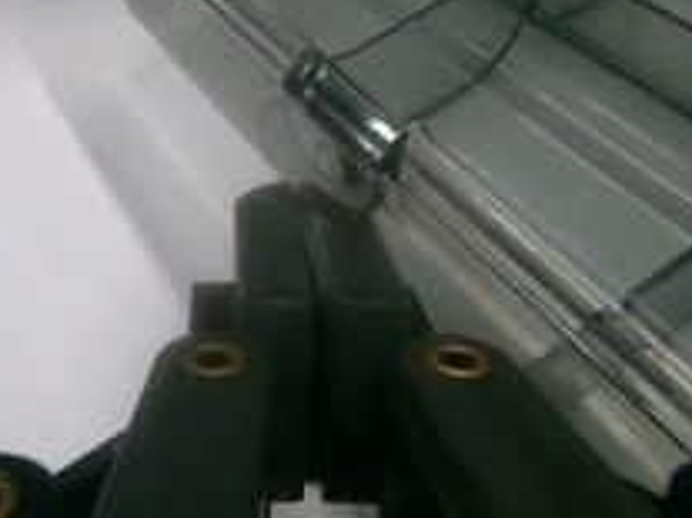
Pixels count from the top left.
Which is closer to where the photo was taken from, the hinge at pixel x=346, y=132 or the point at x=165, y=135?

The hinge at pixel x=346, y=132

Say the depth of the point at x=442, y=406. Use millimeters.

~65 millimeters

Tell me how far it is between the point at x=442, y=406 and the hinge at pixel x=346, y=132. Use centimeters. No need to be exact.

~4 centimeters

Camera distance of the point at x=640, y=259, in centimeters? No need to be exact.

~13 centimeters

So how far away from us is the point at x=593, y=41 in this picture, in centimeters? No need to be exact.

~15 centimeters

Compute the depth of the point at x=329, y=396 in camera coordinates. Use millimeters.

~77 millimeters

